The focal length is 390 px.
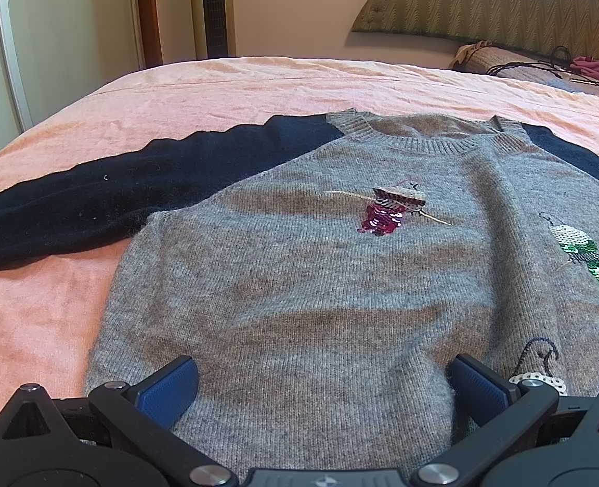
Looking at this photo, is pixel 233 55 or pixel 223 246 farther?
pixel 233 55

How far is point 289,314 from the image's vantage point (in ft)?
0.511

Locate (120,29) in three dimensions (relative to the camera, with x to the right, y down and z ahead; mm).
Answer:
(-606, -720, 1064)

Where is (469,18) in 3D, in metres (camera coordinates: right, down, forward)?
(0.559, -0.778, 1.072)

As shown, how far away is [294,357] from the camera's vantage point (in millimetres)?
141

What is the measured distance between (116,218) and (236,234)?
0.075 metres

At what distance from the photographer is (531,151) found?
0.980 ft

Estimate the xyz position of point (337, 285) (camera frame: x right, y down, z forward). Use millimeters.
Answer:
(16, 18, 168)

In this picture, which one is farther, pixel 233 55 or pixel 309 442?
pixel 233 55

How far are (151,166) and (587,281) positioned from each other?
0.287 m

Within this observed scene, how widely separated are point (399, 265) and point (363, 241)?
24 mm

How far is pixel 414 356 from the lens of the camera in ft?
0.438

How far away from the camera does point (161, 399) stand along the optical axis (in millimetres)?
105

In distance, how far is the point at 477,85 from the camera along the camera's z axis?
511mm

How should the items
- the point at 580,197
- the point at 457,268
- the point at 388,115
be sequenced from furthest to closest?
the point at 388,115, the point at 580,197, the point at 457,268

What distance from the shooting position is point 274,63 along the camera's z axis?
1.889 feet

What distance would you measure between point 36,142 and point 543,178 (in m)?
0.510

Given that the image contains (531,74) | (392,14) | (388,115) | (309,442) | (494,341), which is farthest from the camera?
(392,14)

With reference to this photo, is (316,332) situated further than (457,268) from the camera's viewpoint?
No

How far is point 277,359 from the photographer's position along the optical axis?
14.1 centimetres

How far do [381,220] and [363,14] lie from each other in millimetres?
1189

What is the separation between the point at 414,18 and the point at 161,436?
136.8 centimetres

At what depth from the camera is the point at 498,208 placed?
212mm
